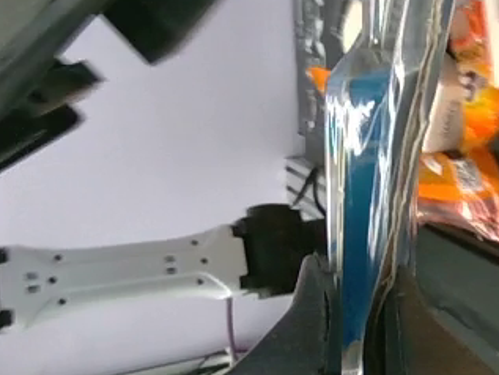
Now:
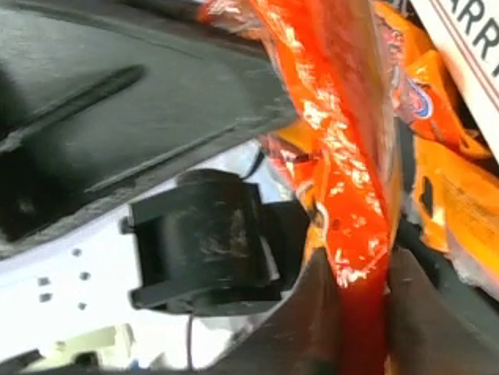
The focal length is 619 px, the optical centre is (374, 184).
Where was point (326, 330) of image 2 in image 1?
on the gripper
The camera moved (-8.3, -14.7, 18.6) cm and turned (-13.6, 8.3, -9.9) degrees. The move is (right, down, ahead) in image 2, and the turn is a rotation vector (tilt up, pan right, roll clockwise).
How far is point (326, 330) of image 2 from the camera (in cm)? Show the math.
Match in image 1: it moves with the camera, so can't triangulate
Depth ≈ 9.4 cm
